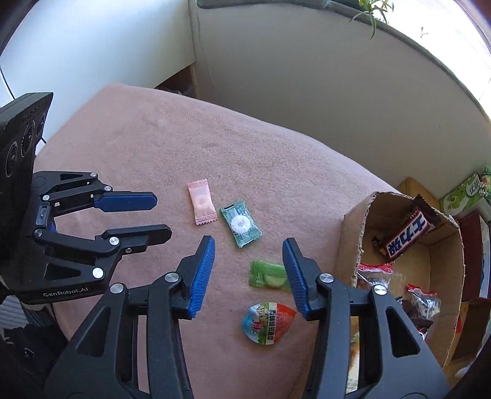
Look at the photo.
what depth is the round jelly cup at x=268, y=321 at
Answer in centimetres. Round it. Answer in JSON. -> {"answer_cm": 13}
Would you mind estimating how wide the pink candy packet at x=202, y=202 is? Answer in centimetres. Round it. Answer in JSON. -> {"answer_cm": 2}
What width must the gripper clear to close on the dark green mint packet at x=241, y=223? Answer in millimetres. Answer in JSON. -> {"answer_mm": 23}
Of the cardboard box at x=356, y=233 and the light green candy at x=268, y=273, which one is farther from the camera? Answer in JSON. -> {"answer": "light green candy"}
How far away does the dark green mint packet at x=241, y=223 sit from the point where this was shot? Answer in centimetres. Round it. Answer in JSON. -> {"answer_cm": 18}
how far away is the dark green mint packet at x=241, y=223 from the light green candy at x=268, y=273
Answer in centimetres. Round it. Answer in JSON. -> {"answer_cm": 5}
